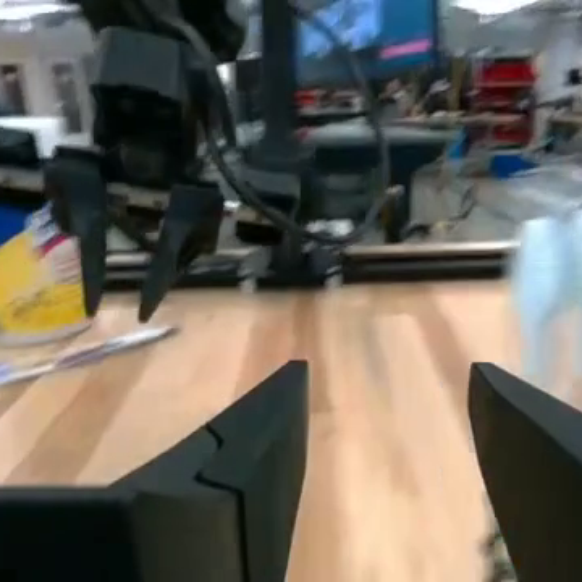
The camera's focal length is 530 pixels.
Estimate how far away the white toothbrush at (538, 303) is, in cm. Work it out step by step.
Actual span ≈ 1.3 cm
Edges: (518, 303), (561, 303)
Span in pixels = 561 − 518 = 43 px
Depth = focal length × actual span / span in pixels = 530 × 1.3 / 43 = 16.0 cm
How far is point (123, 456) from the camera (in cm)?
35.7
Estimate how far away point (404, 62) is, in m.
0.96
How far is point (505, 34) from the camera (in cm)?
518.8
